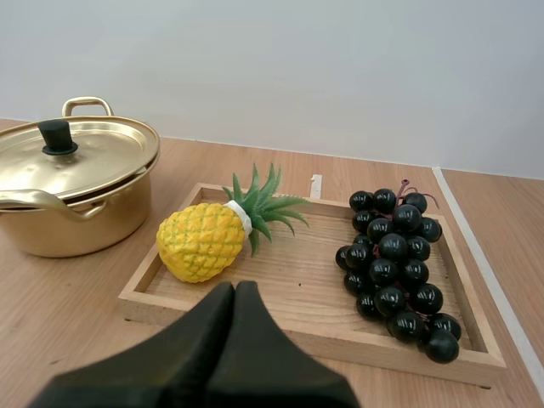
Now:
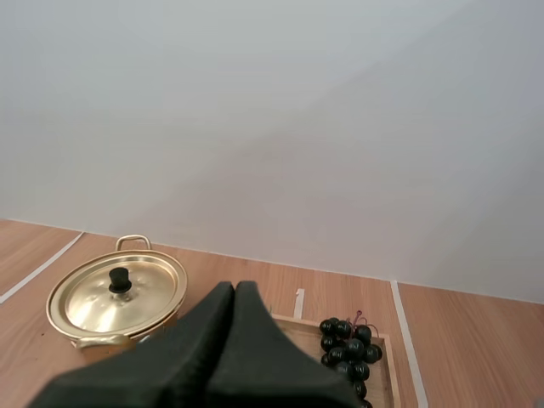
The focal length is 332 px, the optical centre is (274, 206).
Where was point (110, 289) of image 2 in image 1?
[43, 151]
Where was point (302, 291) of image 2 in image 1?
[318, 176]
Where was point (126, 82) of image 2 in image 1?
out of view
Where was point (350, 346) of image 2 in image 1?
[400, 215]
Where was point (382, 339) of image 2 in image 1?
[435, 220]
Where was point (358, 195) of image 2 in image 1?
[396, 37]
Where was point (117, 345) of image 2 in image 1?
[43, 206]
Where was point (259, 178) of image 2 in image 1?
[258, 19]
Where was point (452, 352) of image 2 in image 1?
[526, 238]
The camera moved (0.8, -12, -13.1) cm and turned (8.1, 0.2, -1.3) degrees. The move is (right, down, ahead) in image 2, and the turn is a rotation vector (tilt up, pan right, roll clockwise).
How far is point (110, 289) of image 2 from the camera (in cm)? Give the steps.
In image 1: (43, 151)
Lens distortion: small
With the camera's turn undone = (43, 151) rotated by (-8.1, -0.2, 1.3) degrees = (45, 193)
Disparity in y = 193 − 289 = -96 px
Pixels from centre = 193 − 206 = -13 px
Depth = (focal length × move down − pixels from centre × move ahead) ÷ disparity = (332 × (-12) − (-13) × (-13.1)) ÷ (-96) = (-3984 − 170.3) ÷ (-96) = -4154.3 ÷ (-96) = 43.3 cm
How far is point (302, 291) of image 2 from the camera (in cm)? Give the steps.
In image 1: (318, 176)
Lens distortion: small
With the camera's turn undone = (318, 176) rotated by (-8.1, -0.2, 1.3) degrees = (317, 224)
Disparity in y = 224 − 291 = -67 px
Pixels from centre = 224 − 206 = 18 px
Depth = (focal length × move down − pixels from centre × move ahead) ÷ disparity = (332 × (-12) − 18 × (-13.1)) ÷ (-67) = (-3984 − (-235.8)) ÷ (-67) = -3748.2 ÷ (-67) = 55.9 cm
